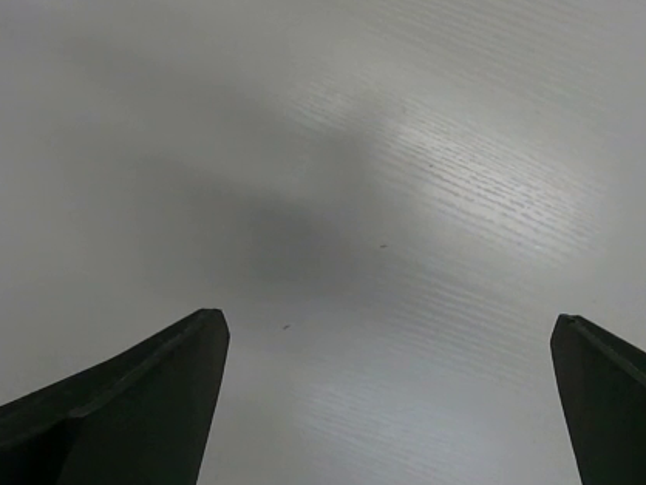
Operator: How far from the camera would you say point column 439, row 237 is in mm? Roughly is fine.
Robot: 315 millimeters
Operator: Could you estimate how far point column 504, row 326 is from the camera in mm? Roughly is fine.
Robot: 322 millimeters
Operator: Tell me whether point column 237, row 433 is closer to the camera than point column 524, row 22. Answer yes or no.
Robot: No
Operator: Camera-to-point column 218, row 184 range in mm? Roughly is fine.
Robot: 317 millimeters
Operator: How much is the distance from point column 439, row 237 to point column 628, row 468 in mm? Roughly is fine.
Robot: 222 millimeters
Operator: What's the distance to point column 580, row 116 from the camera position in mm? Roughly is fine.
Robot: 300 millimeters
